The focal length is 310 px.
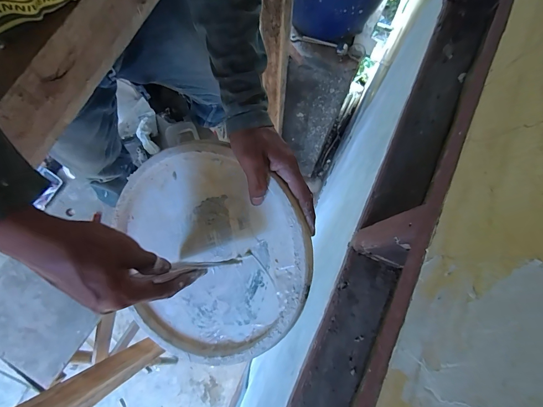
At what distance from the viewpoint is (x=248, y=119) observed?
35.8 centimetres

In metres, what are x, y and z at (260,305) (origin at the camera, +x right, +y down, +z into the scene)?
(-0.014, 0.133, 0.404)

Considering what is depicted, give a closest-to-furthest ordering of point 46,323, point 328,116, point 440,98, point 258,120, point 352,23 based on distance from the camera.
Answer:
1. point 258,120
2. point 440,98
3. point 46,323
4. point 352,23
5. point 328,116

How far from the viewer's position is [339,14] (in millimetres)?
1205

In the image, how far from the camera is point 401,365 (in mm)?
274

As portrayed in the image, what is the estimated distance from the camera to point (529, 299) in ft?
0.591

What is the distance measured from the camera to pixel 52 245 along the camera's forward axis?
0.257 meters

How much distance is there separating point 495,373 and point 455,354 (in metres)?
0.038

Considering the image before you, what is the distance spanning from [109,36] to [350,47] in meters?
1.245

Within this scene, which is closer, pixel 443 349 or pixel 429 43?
pixel 443 349

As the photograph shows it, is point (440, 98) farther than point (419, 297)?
Yes

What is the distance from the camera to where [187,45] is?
616 mm

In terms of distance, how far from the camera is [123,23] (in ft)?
1.376

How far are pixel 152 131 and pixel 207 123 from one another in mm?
254

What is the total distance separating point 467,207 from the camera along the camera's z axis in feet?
0.930

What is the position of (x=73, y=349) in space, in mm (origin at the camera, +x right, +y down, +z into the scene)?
(-672, 496, 1051)

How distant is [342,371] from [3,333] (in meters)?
1.141

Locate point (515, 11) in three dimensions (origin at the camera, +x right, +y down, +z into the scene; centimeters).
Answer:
(27.9, -22.0, 35.6)

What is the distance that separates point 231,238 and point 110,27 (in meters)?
0.316

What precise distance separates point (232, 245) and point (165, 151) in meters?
0.154

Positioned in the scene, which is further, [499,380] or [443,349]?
[443,349]

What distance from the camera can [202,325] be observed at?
0.435 metres

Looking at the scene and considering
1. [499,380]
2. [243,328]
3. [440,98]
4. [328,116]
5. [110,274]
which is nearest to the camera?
[499,380]
